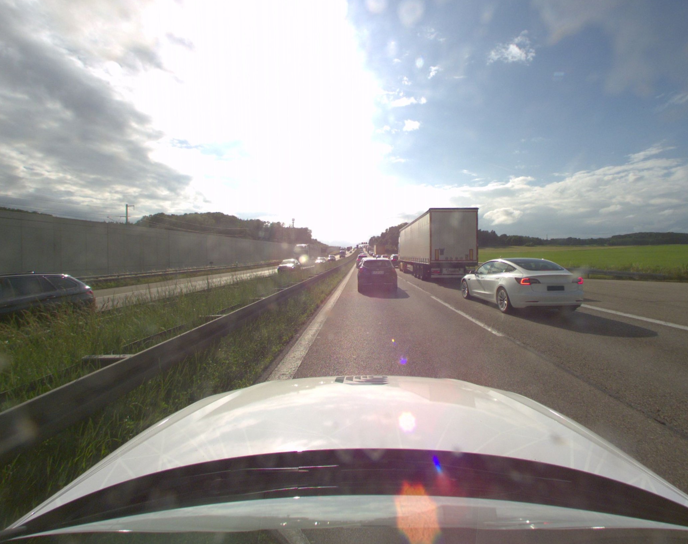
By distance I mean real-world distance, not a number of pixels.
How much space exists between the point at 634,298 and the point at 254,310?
12037 mm

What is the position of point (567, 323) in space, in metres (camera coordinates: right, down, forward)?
(4.85, 1.10, 6.85)

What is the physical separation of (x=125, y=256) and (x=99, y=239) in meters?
3.67

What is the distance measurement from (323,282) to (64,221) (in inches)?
1062

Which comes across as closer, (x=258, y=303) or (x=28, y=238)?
(x=258, y=303)

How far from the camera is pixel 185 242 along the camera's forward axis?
46296mm

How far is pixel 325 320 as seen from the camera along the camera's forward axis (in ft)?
25.9

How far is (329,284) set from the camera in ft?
50.0

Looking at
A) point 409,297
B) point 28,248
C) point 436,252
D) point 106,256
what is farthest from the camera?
point 106,256

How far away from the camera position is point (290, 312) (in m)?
7.44

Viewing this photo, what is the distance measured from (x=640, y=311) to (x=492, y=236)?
8731 mm

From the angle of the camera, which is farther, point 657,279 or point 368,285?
point 657,279

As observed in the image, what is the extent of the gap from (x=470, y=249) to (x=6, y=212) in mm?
31198

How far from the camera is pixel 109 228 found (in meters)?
32.5

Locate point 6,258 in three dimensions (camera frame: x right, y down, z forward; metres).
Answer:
(-23.53, -0.99, 23.46)

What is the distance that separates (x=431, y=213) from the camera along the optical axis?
16.9 metres

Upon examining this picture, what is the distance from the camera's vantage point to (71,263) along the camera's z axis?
2842cm

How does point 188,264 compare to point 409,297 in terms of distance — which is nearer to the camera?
point 409,297

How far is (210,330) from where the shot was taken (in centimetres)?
428

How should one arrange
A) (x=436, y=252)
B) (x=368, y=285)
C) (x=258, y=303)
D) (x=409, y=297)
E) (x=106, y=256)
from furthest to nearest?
(x=106, y=256)
(x=436, y=252)
(x=368, y=285)
(x=409, y=297)
(x=258, y=303)

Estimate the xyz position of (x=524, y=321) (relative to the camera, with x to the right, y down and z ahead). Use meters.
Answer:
(4.16, 1.11, 7.32)

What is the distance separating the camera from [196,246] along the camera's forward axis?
161 ft

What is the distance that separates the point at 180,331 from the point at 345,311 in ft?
17.1
